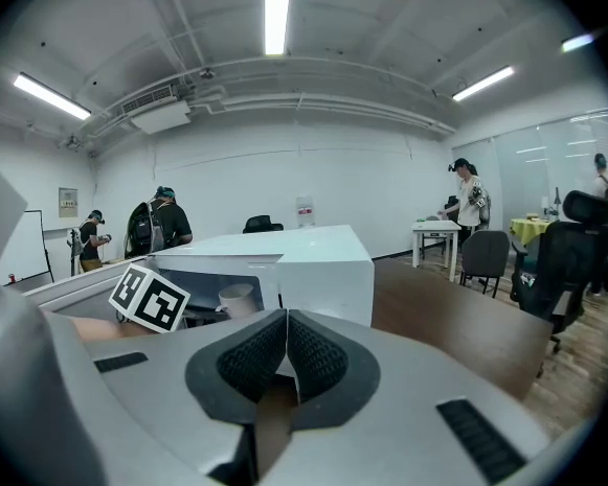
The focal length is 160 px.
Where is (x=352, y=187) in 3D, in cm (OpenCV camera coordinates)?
(85.0, -96.1, 262.3)

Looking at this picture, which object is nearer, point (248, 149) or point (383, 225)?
point (248, 149)

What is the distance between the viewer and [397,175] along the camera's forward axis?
2777mm

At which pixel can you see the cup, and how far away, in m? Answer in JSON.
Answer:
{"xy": [237, 300], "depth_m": 0.304}

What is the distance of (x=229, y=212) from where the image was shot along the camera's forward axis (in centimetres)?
230.6

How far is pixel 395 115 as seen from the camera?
7.201 feet

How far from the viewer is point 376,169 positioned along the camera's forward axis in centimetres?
267.2

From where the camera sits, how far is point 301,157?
7.843 feet

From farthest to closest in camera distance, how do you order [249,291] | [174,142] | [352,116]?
[352,116] > [174,142] > [249,291]

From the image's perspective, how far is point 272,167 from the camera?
2330mm

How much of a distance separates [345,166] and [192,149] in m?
2.664

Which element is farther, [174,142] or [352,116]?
[352,116]

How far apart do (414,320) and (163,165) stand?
11.488 ft

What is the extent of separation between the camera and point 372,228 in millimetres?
2811

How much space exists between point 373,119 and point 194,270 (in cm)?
375.0

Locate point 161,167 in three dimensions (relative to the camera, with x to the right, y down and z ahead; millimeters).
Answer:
(-2450, -1297, 1943)

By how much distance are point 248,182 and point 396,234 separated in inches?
114.36

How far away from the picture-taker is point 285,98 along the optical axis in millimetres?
1725
